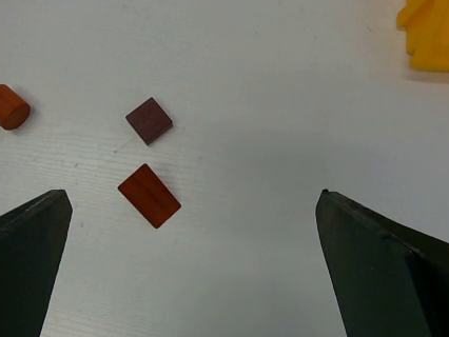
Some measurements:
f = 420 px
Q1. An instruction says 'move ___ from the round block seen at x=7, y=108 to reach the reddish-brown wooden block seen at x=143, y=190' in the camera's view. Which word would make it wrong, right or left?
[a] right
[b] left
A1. b

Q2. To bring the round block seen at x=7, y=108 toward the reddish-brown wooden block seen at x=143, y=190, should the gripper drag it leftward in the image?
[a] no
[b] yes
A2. a

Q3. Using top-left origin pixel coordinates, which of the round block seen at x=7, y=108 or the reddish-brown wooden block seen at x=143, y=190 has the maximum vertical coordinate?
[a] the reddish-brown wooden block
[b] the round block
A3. a

